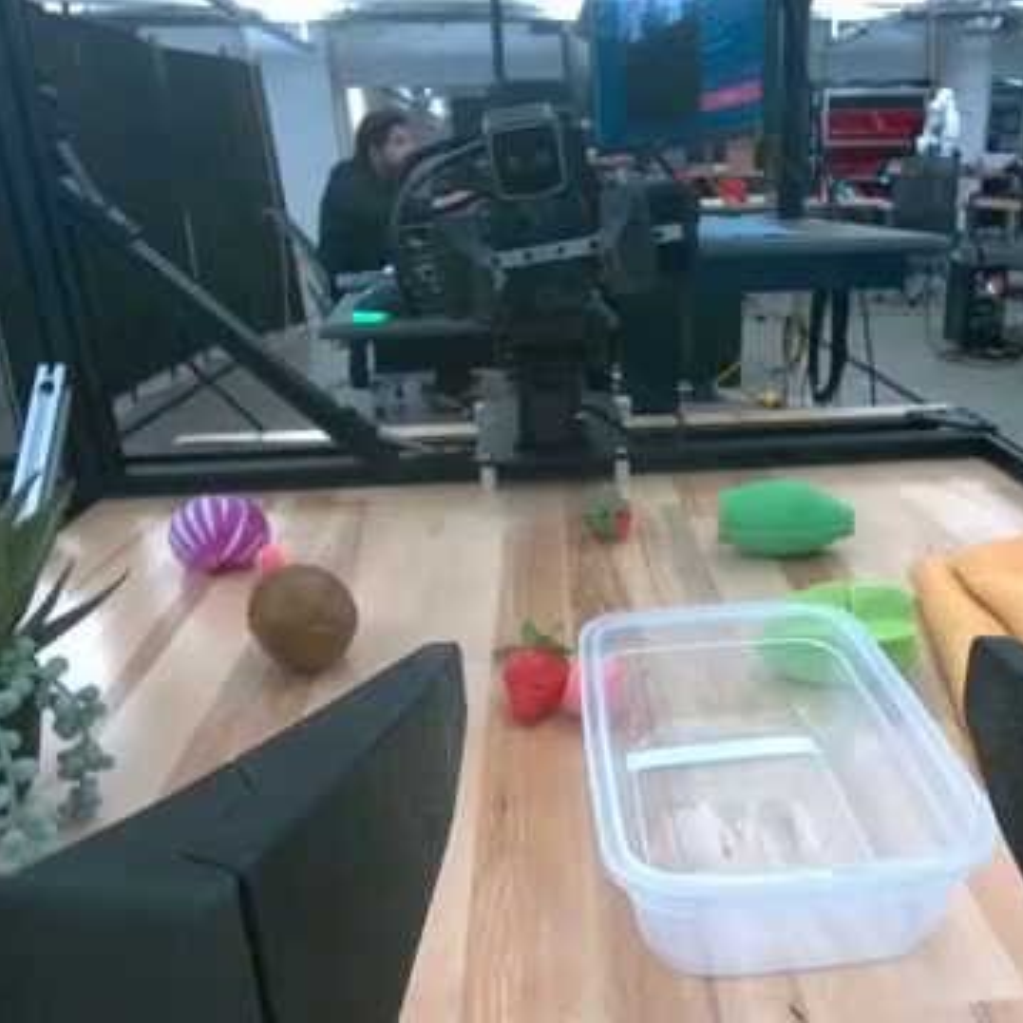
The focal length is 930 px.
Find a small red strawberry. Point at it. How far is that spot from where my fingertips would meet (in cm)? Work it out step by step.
Where the fingertips would meet: pixel (721, 677), depth: about 10.9 cm
Small red strawberry: pixel (534, 671), depth: about 42.3 cm
Ahead = object depth - fingertip depth = 42.3 - 10.9 = 31.4 cm
Right of the fingertips: about -5.5 cm
Down from the fingertips: about 5.1 cm
Distance = sqrt(ahead^2 + right^2 + down^2) = sqrt(31.4^2 + (-5.5)^2 + 5.1^2) = 32.3 cm
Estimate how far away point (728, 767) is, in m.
0.390
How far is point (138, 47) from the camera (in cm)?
372.6
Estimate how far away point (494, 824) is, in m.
0.361
